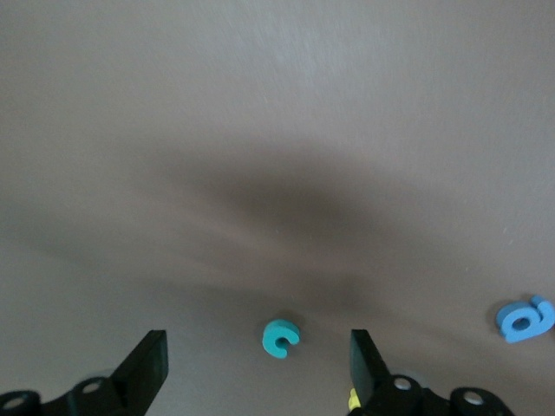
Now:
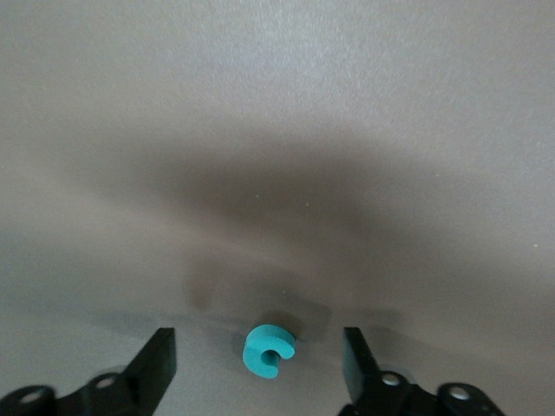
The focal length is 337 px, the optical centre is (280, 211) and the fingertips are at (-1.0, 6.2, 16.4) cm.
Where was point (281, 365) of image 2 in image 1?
[290, 348]
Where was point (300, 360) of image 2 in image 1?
[306, 343]
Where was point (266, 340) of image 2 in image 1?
[278, 330]
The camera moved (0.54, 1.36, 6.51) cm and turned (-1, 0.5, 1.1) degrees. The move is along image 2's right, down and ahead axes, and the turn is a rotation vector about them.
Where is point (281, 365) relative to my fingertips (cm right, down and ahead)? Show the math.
Match in image 1: (290, 348)
Lens distortion: small
With the camera's turn undone = (290, 348) rotated by (1, -0.5, -1.1) degrees = (290, 341)
Disparity in y = 341 - 365 = -24 px
Pixels from centre = 341 - 211 = 130 px
Depth = (focal length · move down - pixels from centre · move ahead) / disparity = (337 · 1.36 - 130 · 6.51) / (-24) = (458.32 - 846.3) / (-24) = -387.98 / (-24) = 16.2 cm
Right of the camera = (x - centre x) · depth / focal length = (281 - 280) · 16.2 / 337 = 0.0 cm
Down from the camera = (y - centre y) · depth / focal length = (365 - 211) · 16.2 / 337 = 7.4 cm
From the fingertips = (right, down, depth) - fingertips = (0.0, 7.4, 16.2) - (-1.0, 6.2, 16.4) = (1.0, 1.2, -0.2) cm
Would the fingertips close on that exact spot? maybe
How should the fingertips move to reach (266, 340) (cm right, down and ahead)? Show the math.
Match in image 1: (278, 330)
Lens distortion: small
With the camera's turn undone = (278, 330) rotated by (1, -0.5, -1.1) degrees = (277, 323)
Disparity in y = 323 - 340 = -17 px
Pixels from centre = 323 - 211 = 112 px
Depth = (focal length · move down - pixels from centre · move ahead) / disparity = (337 · 1.36 - 112 · 6.51) / (-17) = (458.32 - 729.12) / (-17) = -270.8 / (-17) = 15.9 cm
Right of the camera = (x - centre x) · depth / focal length = (266 - 280) · 15.9 / 337 = -0.7 cm
Down from the camera = (y - centre y) · depth / focal length = (340 - 211) · 15.9 / 337 = 6.1 cm
From the fingertips = (right, down, depth) - fingertips = (-0.7, 6.1, 15.9) - (-1.0, 6.2, 16.4) = (0.3, -0.1, -0.5) cm
Would the fingertips close on that exact spot? yes
